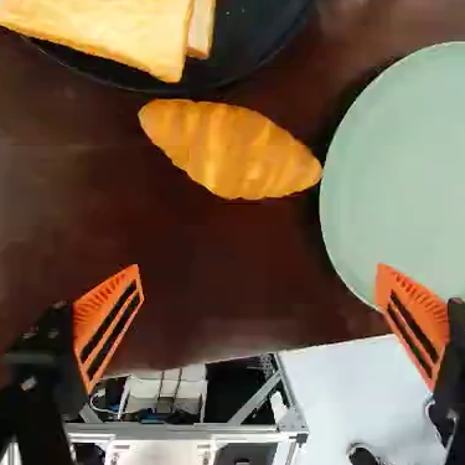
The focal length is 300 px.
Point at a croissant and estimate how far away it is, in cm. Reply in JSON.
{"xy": [231, 150], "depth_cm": 20.1}
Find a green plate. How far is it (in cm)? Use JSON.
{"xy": [443, 179], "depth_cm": 27.8}
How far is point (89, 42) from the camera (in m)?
0.18
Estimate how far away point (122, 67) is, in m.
0.21
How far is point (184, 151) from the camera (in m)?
0.21
